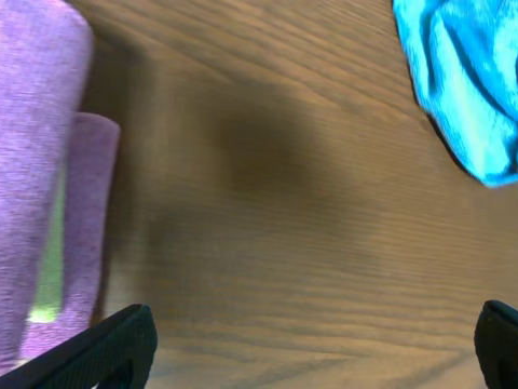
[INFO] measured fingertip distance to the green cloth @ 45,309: 113 millimetres
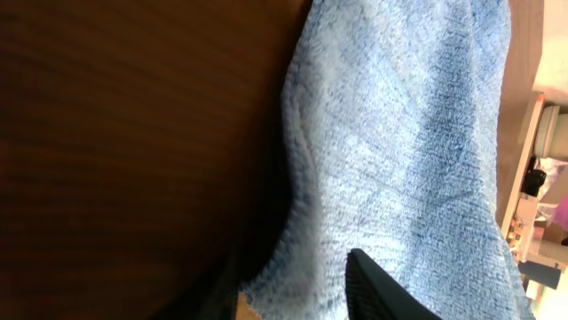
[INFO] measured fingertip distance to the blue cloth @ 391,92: 100 millimetres
